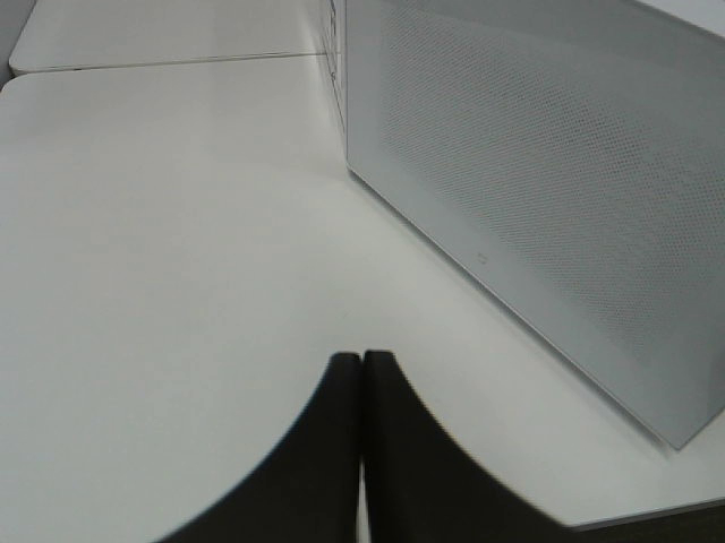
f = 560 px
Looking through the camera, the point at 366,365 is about 10.9cm away.
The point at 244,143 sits 56.8cm from the camera.
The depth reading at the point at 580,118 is 29.5cm.
